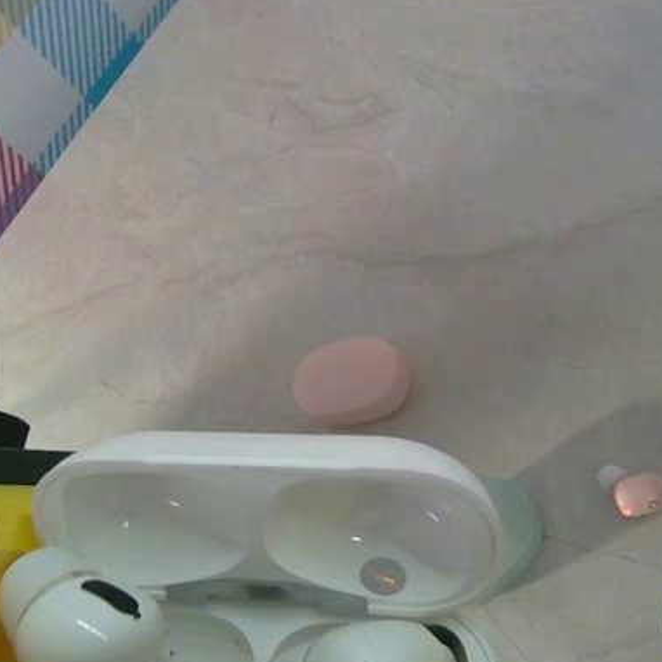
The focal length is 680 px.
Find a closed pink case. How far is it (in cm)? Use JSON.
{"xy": [350, 382], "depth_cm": 34.3}
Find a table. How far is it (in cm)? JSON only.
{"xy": [574, 120], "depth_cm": 38.9}
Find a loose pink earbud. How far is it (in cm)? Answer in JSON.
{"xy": [638, 494], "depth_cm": 27.3}
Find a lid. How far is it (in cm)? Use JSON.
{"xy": [262, 520], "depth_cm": 8.9}
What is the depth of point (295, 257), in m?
0.434
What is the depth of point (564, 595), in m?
0.279
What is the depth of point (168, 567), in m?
0.092
